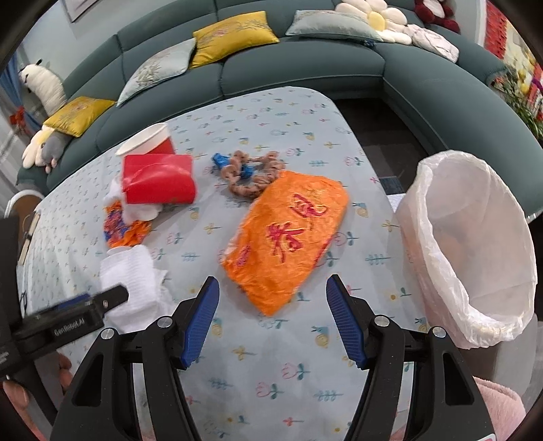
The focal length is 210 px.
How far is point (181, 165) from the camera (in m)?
0.232
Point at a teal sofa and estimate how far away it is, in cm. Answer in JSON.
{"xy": [305, 61], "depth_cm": 61.4}
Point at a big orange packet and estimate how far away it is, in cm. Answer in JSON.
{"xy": [288, 237], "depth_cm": 17.8}
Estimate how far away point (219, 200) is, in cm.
25.1
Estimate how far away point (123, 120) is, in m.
0.689
